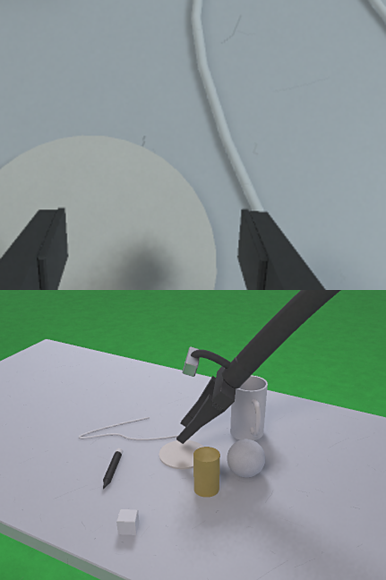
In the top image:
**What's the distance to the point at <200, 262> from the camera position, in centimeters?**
about 16.1cm

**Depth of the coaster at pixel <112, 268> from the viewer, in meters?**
about 0.157m

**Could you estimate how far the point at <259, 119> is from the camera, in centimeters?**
about 18.4cm

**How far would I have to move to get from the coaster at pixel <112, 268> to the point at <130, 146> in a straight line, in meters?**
about 0.044m

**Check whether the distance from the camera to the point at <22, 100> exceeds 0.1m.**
yep

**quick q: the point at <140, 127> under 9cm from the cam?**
nope

